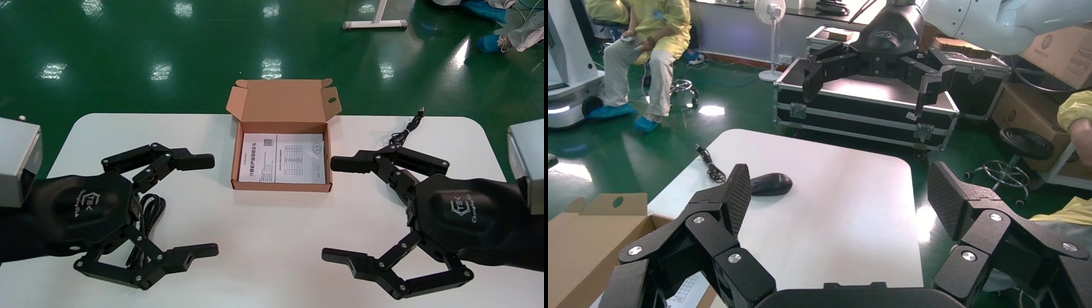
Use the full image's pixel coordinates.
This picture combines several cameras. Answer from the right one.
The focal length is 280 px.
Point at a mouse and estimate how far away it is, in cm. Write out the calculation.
Pixel: (770, 184)
Endpoints: (772, 173), (772, 196)
Span in pixels = 196 - 173 = 23 px
True span ~ 5.4 cm
Distance = focal length * true span / span in pixels = 280 * 5.4 / 23 = 65.7 cm
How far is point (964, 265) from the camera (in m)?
0.082
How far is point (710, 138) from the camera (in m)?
2.126
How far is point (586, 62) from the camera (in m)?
2.140
